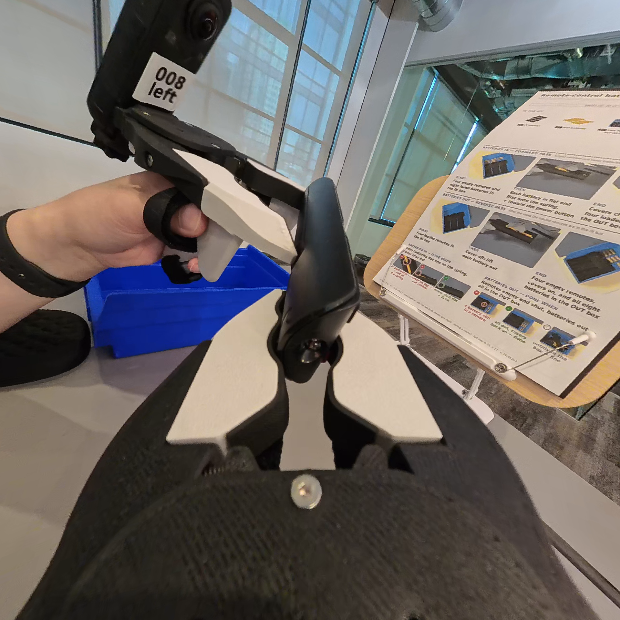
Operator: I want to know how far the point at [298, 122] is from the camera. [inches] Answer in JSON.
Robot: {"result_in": 112.8}
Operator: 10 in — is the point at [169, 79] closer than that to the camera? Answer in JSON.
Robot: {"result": true}
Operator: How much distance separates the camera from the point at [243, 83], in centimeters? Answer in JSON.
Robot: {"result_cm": 241.2}
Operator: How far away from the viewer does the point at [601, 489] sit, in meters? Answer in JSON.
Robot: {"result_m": 1.429}
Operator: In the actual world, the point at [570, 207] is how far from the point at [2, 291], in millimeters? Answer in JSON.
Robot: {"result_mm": 570}
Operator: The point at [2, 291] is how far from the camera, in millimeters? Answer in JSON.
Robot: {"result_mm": 183}
